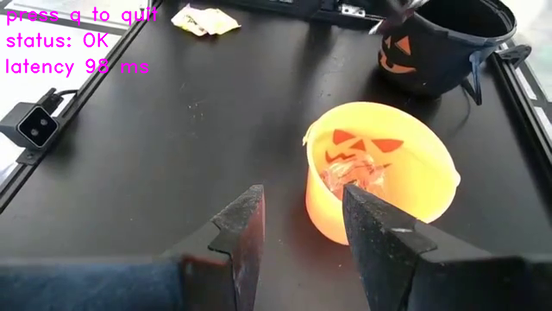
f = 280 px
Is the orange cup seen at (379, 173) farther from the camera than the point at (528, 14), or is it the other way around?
point at (528, 14)
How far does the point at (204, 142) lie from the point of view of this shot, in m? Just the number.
0.402
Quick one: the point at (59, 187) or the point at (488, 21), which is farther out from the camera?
point at (488, 21)
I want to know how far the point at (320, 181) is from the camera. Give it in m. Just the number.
0.264
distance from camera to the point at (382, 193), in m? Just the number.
0.337
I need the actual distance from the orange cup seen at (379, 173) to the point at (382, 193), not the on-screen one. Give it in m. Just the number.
0.027
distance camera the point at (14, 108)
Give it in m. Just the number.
0.341
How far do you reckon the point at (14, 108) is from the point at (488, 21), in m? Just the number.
0.690
